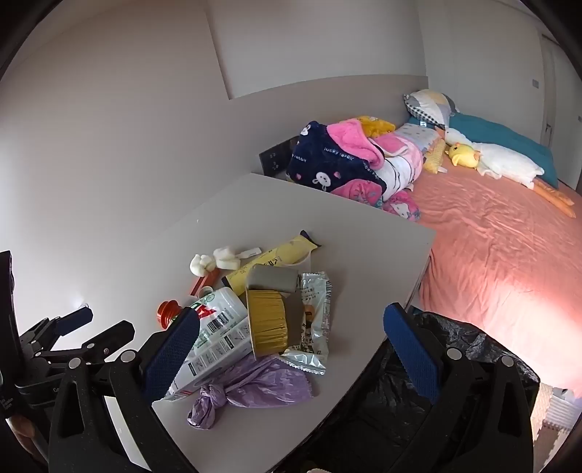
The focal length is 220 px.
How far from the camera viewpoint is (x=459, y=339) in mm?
272

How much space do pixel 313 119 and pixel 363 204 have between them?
18.56 inches

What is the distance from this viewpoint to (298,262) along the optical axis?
0.317m

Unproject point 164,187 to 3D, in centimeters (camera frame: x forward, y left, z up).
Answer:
(43.7, 28.7, 13.0)

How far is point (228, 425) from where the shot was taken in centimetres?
17.8

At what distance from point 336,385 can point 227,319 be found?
144 millimetres

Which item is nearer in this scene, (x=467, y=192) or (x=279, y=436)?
(x=279, y=436)

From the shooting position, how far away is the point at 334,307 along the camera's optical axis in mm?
268

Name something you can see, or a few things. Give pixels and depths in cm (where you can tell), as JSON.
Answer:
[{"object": "gold foil cup", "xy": [267, 322], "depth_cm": 20.2}, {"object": "black bin bag", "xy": [455, 342]}]

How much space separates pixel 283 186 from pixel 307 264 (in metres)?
0.268

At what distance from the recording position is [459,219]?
0.695 meters

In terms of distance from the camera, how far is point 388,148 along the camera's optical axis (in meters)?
0.694

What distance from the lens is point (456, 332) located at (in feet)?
0.913

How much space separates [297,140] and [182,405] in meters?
0.732

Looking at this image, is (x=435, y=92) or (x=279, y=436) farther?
(x=435, y=92)

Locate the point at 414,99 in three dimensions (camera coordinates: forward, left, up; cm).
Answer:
(121.5, -92.4, 109.2)

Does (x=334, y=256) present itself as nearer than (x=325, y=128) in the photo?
Yes

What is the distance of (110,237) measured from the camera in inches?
14.53
